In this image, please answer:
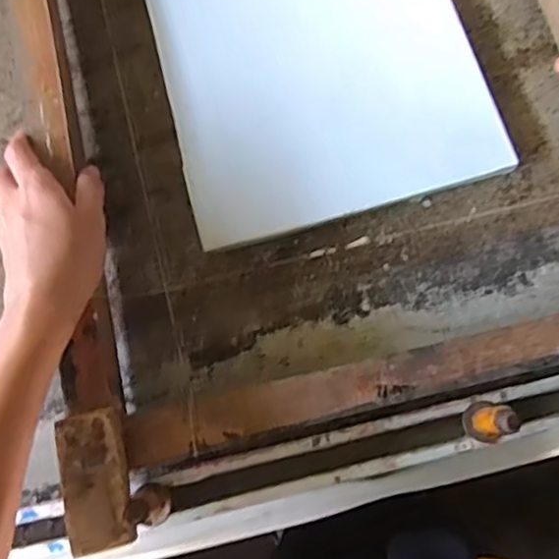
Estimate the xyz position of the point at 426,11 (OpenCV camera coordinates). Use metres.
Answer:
(0.108, -0.197, 0.449)

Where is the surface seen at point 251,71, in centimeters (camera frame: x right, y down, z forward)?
(-2.1, -15.2, 44.4)

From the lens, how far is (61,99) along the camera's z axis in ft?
1.283

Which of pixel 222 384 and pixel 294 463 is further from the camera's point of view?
pixel 222 384

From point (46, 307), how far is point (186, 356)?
0.360 feet

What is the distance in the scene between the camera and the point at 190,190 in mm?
416

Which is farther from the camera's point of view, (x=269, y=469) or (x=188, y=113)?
(x=188, y=113)

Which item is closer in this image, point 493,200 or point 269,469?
point 269,469

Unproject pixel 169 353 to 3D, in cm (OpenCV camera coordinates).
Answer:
(-7.2, 4.7, 40.7)

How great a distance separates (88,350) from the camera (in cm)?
35.7

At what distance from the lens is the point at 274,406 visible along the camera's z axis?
1.149ft

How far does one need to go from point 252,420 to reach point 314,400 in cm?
3.6

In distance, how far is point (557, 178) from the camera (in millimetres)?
436

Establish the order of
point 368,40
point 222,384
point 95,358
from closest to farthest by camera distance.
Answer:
point 95,358
point 222,384
point 368,40

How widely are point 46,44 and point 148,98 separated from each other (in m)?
0.076

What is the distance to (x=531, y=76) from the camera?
0.456m

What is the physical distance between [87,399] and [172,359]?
0.067 m

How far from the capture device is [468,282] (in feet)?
1.376

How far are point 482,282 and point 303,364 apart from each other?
0.131 m

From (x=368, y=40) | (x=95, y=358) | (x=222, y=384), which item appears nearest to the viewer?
(x=95, y=358)

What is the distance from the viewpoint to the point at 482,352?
360mm

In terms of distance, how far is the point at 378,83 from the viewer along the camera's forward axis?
0.439 meters

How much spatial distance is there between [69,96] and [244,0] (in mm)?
153
